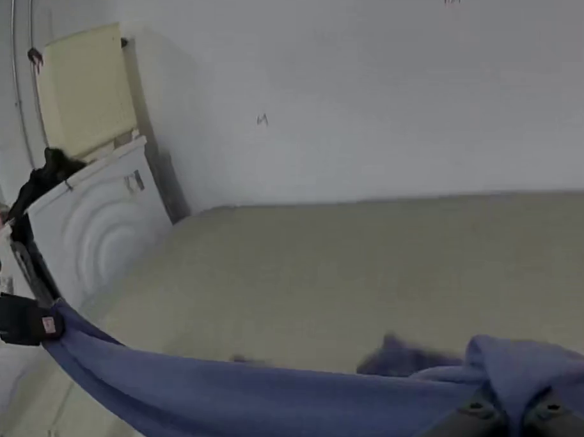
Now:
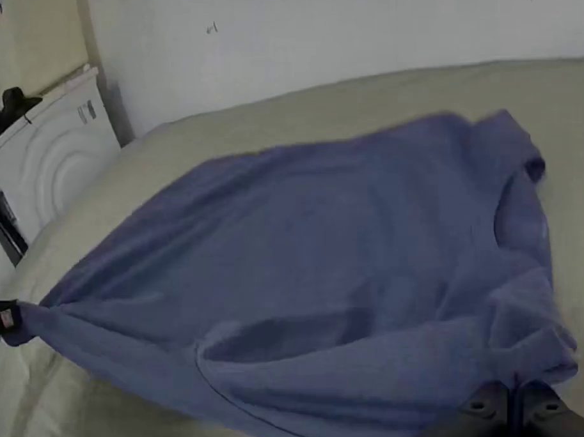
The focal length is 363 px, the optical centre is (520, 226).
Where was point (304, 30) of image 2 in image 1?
[360, 137]
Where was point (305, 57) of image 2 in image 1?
[361, 165]
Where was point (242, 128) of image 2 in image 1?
[290, 255]
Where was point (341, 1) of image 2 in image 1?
[399, 109]
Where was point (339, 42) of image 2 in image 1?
[397, 154]
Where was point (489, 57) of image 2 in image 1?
[563, 182]
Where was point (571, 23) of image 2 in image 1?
out of view
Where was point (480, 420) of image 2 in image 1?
on the gripper
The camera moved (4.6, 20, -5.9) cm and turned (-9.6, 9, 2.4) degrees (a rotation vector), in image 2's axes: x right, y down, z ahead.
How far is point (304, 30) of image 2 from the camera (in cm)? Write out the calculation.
Same point in image 1: (360, 137)
Lens distortion: too large to triangulate
Estimated depth ~ 80.1 cm
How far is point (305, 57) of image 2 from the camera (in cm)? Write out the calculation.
Same point in image 1: (361, 165)
Lens distortion: too large to triangulate
Estimated depth ~ 84.8 cm
